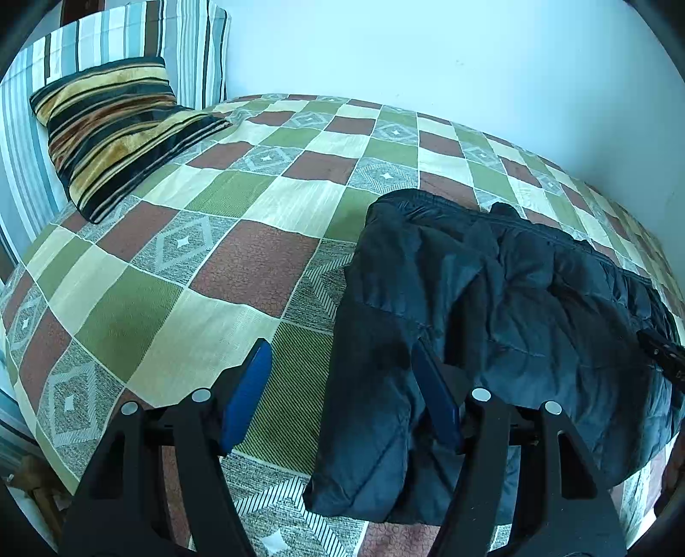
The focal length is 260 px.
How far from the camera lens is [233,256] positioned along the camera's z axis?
24.5cm

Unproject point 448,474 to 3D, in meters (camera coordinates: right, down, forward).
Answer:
(0.052, 0.097, 0.094)

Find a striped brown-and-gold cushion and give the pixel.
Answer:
(115, 128)

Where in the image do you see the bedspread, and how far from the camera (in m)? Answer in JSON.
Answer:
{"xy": [192, 279], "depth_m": 0.220}

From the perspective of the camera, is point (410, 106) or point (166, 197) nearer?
point (166, 197)

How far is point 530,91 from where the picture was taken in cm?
47.4

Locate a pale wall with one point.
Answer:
[428,51]

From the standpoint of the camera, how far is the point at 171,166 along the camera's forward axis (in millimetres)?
371

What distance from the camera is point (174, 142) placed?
39.7 cm

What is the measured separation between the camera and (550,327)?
0.136 m

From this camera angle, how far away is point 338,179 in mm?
355

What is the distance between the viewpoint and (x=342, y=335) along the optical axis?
13.8 cm

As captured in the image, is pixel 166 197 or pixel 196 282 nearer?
pixel 196 282

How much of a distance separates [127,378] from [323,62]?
886 mm

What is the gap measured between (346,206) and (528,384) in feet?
0.878

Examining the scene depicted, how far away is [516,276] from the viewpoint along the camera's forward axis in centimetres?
20.2

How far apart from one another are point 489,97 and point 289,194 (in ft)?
2.260

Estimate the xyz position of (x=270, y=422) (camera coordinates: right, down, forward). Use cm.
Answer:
(-4.7, 9.4, 14.9)

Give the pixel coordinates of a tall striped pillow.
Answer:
(128, 34)

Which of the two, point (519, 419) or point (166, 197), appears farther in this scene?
point (166, 197)

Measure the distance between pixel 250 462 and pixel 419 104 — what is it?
2.829 ft
